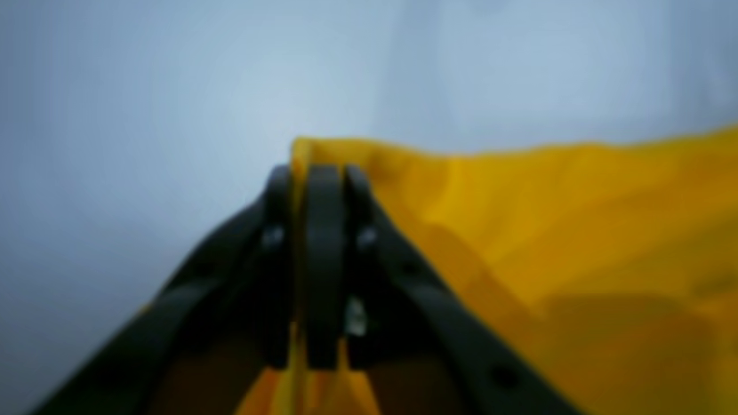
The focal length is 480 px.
camera distance: the surface at (636, 203) less than the surface at (10, 271)? Yes or no?

yes

Need depth of the surface at (166, 66) from the camera. Measure in inches.

8.3 inches

What's the camera depth reading for the surface at (96, 92)? Measure in inches.

8.5 inches

